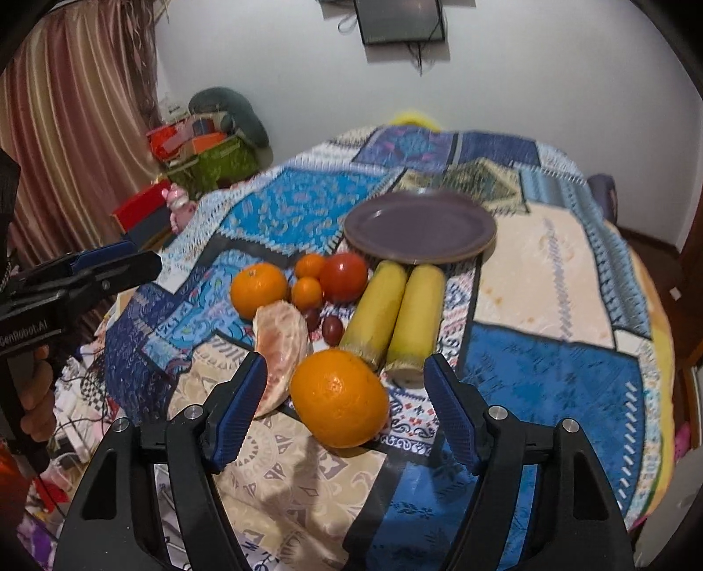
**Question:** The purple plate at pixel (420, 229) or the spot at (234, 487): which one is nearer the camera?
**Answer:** spot at (234, 487)

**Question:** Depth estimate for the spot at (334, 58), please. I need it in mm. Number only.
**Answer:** 1026

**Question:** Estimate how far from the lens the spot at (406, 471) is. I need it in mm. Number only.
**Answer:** 143

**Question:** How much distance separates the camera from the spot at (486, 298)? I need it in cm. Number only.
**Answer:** 24.0

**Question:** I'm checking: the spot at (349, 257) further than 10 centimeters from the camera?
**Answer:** yes

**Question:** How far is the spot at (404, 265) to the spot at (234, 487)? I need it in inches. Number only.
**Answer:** 9.9

